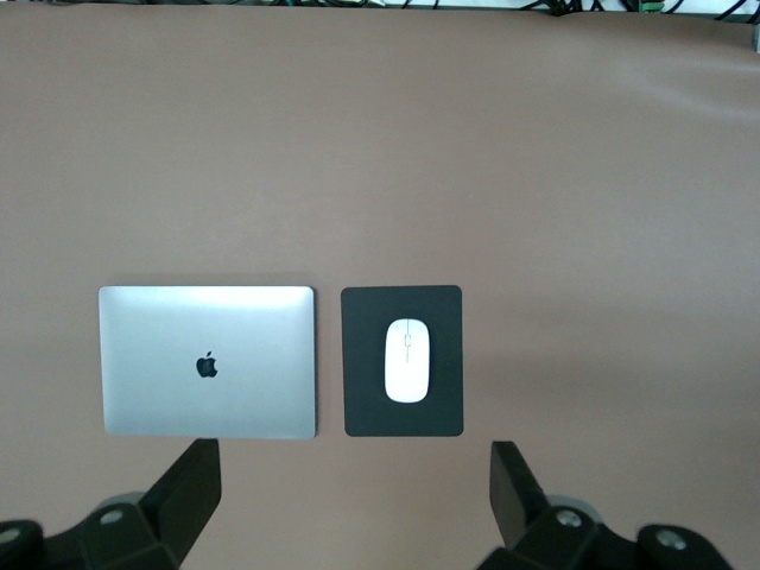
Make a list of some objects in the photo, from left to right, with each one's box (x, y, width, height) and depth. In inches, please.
1. silver laptop: [99, 286, 217, 153], 25.0 in
2. black mouse pad: [342, 285, 121, 152], 24.8 in
3. white computer mouse: [385, 318, 45, 86], 24.5 in

